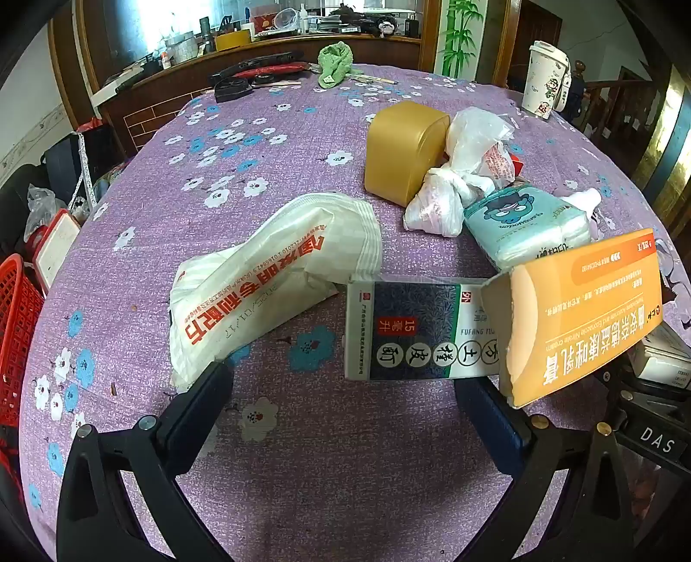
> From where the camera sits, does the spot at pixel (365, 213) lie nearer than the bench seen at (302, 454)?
no
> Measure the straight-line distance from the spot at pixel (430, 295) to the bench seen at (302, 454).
8.2 centimeters
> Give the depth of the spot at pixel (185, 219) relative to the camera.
16.9 centimeters
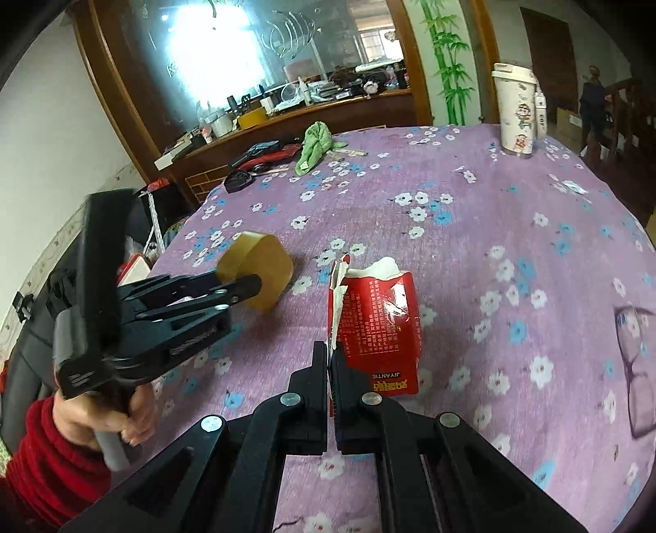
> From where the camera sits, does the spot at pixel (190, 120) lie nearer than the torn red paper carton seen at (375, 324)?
no
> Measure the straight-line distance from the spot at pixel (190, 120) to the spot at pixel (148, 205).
50.6 centimeters
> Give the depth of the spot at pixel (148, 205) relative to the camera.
96.8 centimeters
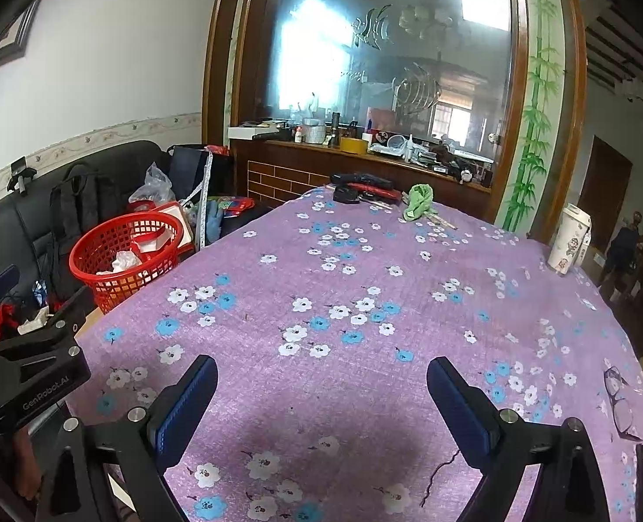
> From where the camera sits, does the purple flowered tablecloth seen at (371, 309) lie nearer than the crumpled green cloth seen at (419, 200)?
yes
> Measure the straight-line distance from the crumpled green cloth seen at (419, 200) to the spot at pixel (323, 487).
65.2 centimeters
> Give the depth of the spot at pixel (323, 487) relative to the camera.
14.2 centimeters
